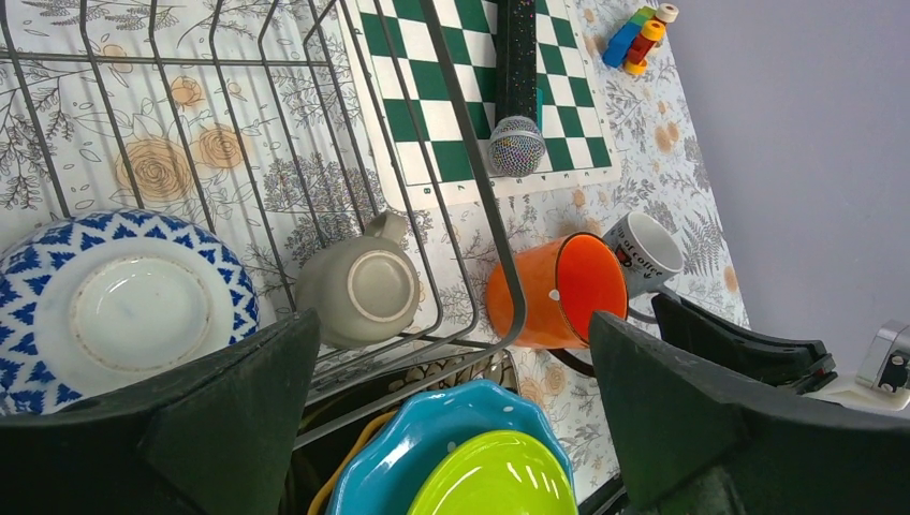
Moving the blue-and-white patterned bowl seen at (x=128, y=295) toward the orange mug seen at (x=570, y=270): is that a move to the left or to the right in this view?
Answer:
right
Thinking about the blue-and-white patterned bowl seen at (x=128, y=295), would the orange mug seen at (x=570, y=270) need to go farther away from the camera or closer to the camera to end up in the same spot?
Answer:
closer
